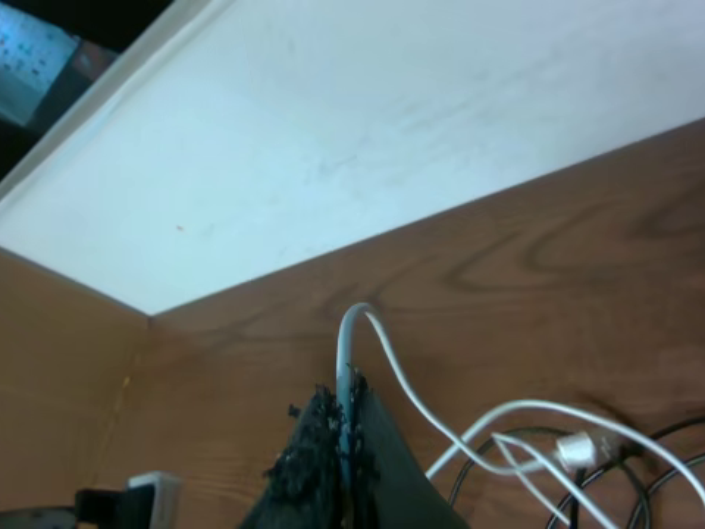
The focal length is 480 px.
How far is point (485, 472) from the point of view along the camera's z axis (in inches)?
17.27

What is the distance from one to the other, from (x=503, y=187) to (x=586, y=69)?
164mm

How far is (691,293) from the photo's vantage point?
0.41 metres

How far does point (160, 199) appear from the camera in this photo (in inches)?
25.93

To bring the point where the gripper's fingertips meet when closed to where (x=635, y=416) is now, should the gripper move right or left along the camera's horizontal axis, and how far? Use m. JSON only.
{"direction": "right", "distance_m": 0.230}

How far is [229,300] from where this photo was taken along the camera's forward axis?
84.4 cm

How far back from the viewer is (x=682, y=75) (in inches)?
17.21

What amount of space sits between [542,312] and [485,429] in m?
0.13

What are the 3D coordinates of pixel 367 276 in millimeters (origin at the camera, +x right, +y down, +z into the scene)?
(20, 17, 655)

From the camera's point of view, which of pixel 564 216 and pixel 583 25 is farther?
pixel 564 216

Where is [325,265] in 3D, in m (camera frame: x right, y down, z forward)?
(-0.042, 0.001, 0.724)

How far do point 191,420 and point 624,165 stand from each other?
0.68 metres

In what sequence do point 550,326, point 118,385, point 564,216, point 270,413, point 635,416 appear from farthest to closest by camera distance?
point 118,385, point 270,413, point 564,216, point 550,326, point 635,416

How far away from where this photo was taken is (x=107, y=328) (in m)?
0.93

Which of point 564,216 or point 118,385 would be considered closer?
point 564,216

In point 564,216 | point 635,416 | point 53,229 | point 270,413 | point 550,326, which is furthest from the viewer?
point 53,229

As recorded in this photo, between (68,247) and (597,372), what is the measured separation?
80.9 cm

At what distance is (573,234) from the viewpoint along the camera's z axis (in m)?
0.50

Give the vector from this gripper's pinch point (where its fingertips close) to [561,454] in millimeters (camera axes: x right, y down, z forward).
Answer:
(180, 126, 313)

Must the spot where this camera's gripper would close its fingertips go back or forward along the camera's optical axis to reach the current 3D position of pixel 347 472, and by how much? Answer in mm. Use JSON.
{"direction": "back", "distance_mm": 26}

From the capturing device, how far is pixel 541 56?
43.3 centimetres

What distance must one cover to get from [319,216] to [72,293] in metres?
0.56

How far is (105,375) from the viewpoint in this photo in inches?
35.47

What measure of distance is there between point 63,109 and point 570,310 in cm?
68.4

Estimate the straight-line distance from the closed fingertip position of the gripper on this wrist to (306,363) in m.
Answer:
0.56

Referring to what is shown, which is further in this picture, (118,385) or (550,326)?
(118,385)

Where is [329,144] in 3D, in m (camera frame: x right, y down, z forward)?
(-0.027, -0.137, 0.546)
